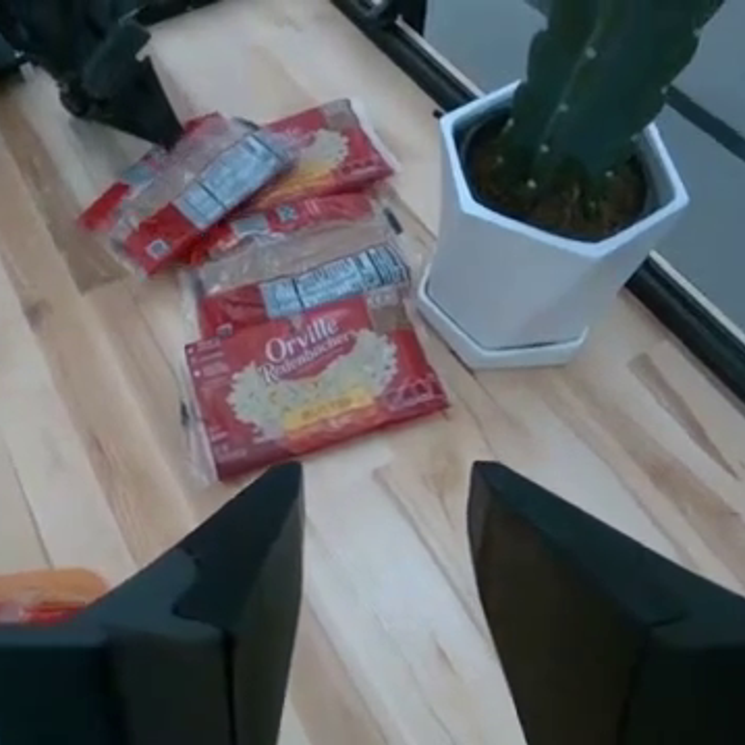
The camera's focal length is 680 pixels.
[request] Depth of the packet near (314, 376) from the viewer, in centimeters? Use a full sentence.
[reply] In camera coordinates, the packet near (314, 376) has a depth of 45 cm.
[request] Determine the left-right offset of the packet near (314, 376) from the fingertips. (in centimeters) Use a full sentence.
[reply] The off-center distance of the packet near (314, 376) from the gripper centerline is 2 cm left.
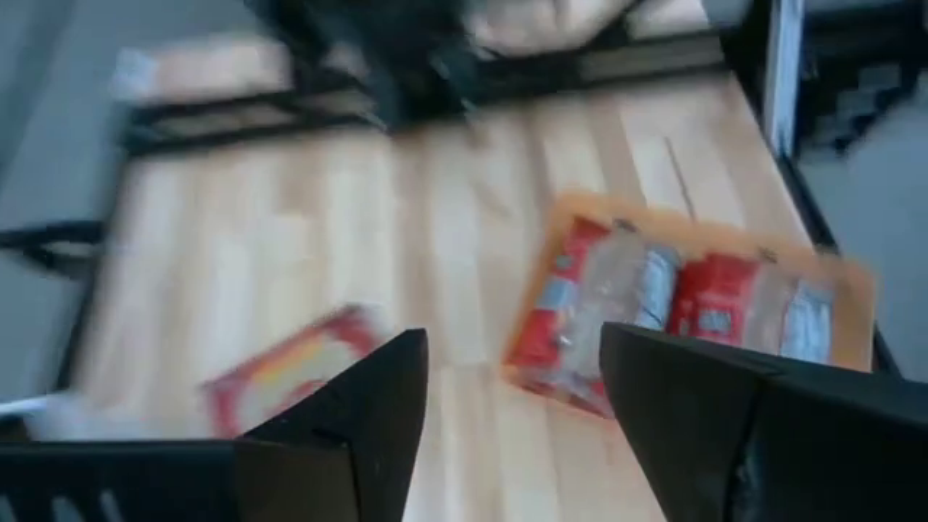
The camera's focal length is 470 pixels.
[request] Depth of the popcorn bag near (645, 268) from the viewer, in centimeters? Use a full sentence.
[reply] In camera coordinates, the popcorn bag near (645, 268) has a depth of 40 cm.
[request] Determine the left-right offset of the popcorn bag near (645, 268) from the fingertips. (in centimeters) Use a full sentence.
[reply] The off-center distance of the popcorn bag near (645, 268) from the gripper centerline is 14 cm right.
